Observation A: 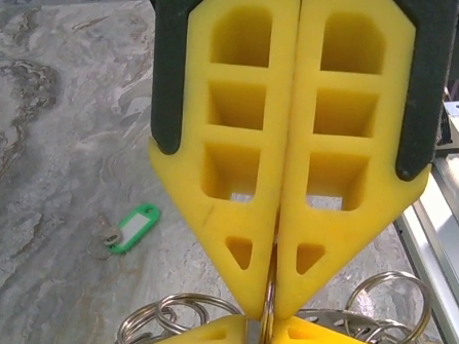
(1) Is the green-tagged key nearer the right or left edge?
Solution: left
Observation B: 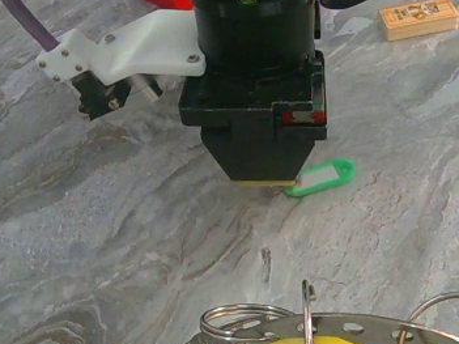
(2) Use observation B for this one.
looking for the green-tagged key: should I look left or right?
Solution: right
